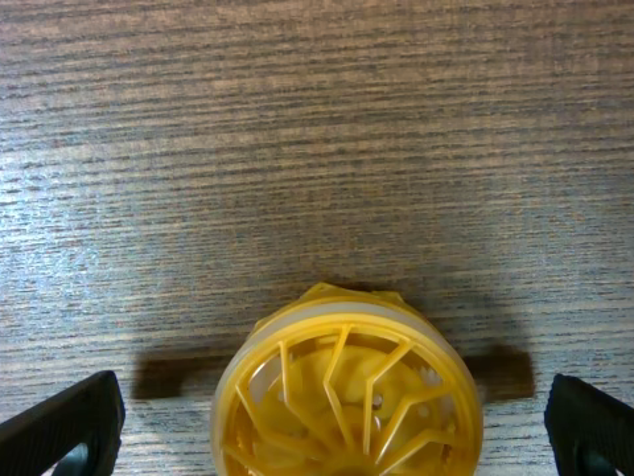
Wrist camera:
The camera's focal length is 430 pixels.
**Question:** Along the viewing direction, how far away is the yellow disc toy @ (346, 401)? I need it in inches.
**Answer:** 3.2 in

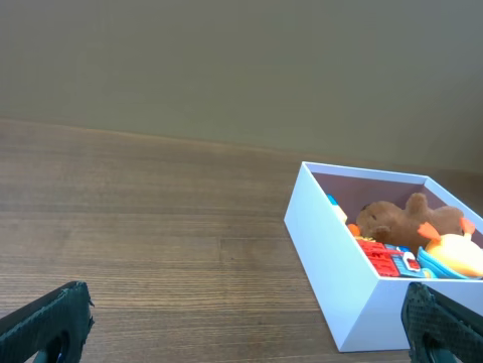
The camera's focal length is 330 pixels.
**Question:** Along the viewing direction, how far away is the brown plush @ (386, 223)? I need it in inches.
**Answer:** 14.6 in

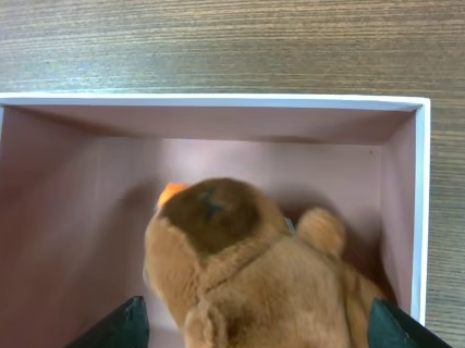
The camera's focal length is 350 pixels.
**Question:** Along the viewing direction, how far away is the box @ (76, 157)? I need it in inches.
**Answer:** 8.6 in

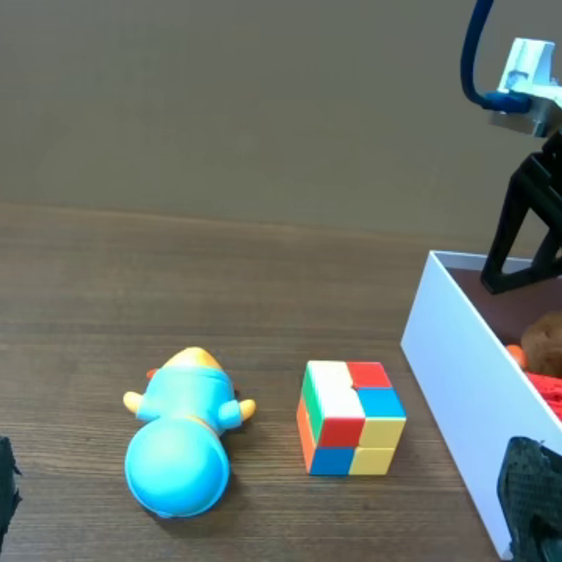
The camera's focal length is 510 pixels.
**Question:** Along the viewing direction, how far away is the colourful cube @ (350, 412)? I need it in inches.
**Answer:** 11.1 in

